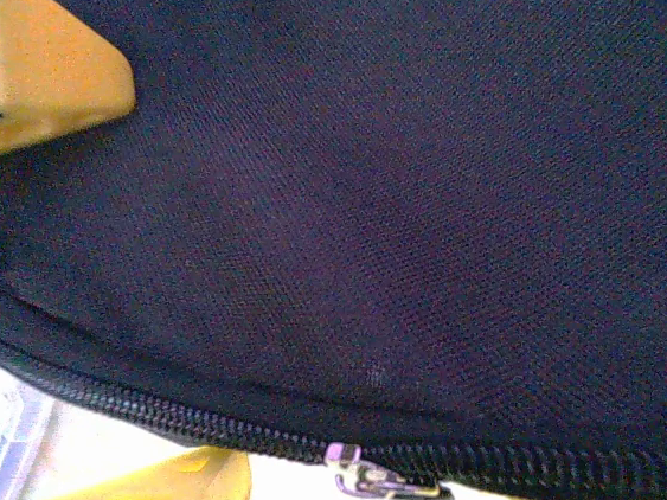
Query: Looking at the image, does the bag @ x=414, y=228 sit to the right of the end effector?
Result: yes
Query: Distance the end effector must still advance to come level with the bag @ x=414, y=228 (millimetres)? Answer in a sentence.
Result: Measured along the approach axis, the fingertips are short of the bag @ x=414, y=228 by 28 mm.
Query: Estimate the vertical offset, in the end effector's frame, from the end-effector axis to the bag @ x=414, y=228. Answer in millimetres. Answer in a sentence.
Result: In the gripper's frame, the vertical correction needed to align with the bag @ x=414, y=228 is 39 mm up.
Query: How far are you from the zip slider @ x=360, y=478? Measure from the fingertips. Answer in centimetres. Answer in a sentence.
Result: The gap between the jaw tips and the zip slider @ x=360, y=478 is about 1.3 cm.
